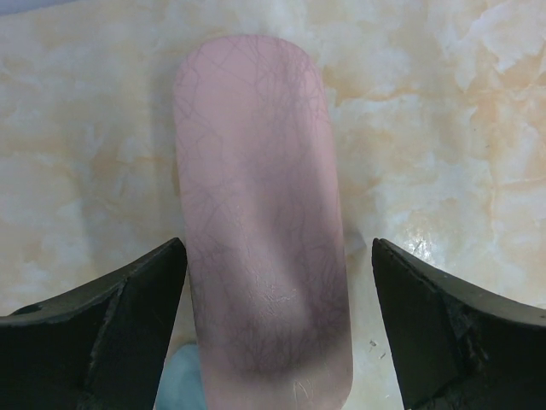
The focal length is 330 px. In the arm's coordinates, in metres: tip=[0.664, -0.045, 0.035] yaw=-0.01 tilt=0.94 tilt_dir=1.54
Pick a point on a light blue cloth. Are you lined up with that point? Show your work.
Light blue cloth: at (181, 386)
Going straight down, the gripper lands at: (279, 248)
Offset right in the picture ≈ -0.044 m
Offset up in the picture ≈ -0.061 m
Picture right, in the arm's axes = (cos(yaw), sin(yaw)) = (cos(-0.01), sin(-0.01)) = (1.000, -0.010)
Picture up, in the arm's axes = (-sin(yaw), cos(yaw)) = (0.010, 1.000)
Move = offset right · picture right + offset up · picture up = -0.044 · (1.000, -0.010) + (-0.061) · (0.010, 1.000) = (-0.045, -0.061) m
New position = tip + move = (0.664, -0.045) + (-0.045, -0.061) = (0.619, -0.106) m
Distance to move = √((-0.045)² + (-0.061)²) = 0.076 m
Lined up (within 0.02 m)? 0.076 ≥ 0.02, so no
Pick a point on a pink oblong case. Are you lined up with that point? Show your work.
Pink oblong case: at (257, 149)
Going straight down, the gripper lands at: (279, 248)
Offset right in the picture ≈ -0.008 m
Offset up in the picture ≈ 0.036 m
Picture right, in the arm's axes = (cos(yaw), sin(yaw)) = (cos(-0.01), sin(-0.01)) = (1.000, -0.010)
Picture up, in the arm's axes = (-sin(yaw), cos(yaw)) = (0.010, 1.000)
Move = offset right · picture right + offset up · picture up = -0.008 · (1.000, -0.010) + 0.036 · (0.010, 1.000) = (-0.008, 0.036) m
New position = tip + move = (0.664, -0.045) + (-0.008, 0.036) = (0.656, -0.009) m
Distance to move = √((-0.008)² + 0.036²) = 0.037 m
Lined up (within 0.02 m)? 0.037 ≥ 0.02, so no
